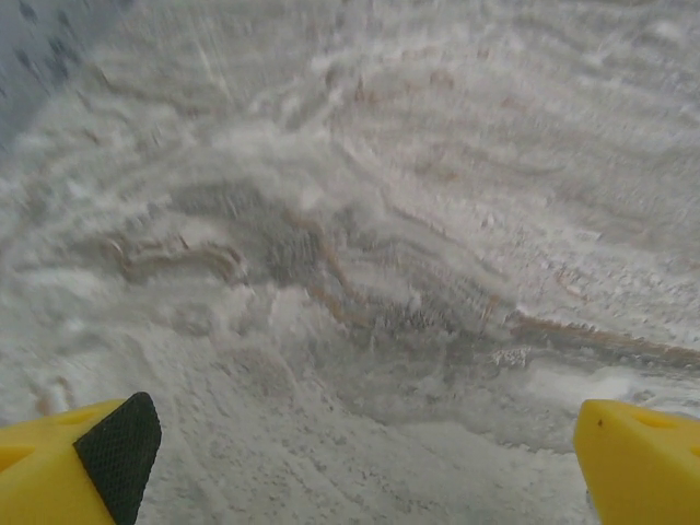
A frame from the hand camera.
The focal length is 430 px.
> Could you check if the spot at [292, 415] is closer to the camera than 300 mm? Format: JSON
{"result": true}
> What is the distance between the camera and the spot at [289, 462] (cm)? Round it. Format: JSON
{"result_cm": 14}
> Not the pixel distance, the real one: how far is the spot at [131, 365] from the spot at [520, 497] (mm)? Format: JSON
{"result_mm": 147}
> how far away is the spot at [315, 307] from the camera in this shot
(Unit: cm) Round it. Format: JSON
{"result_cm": 17}
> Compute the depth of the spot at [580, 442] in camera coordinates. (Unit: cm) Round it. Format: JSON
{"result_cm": 9}
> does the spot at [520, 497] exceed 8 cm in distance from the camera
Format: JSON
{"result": true}
